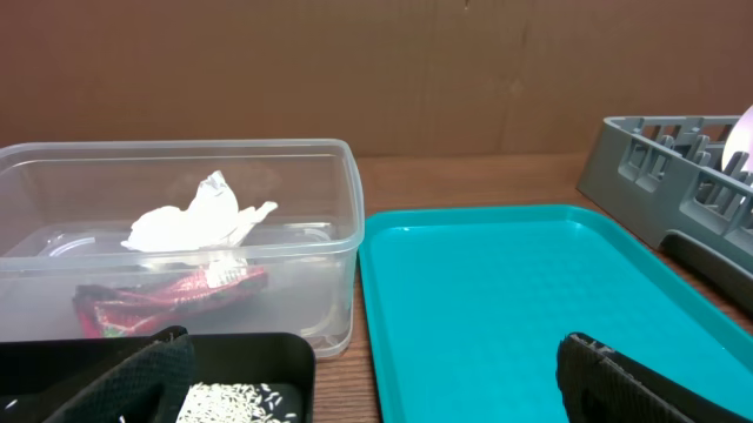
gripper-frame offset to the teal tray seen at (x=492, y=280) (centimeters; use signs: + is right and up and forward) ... (+11.2, -15.2, +23.6)
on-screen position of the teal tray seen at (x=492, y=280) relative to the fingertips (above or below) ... above
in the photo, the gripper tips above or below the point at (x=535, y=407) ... above
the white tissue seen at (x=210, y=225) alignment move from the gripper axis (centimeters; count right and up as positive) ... (-15.1, -8.9)
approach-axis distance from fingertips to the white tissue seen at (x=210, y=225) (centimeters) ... 23.2
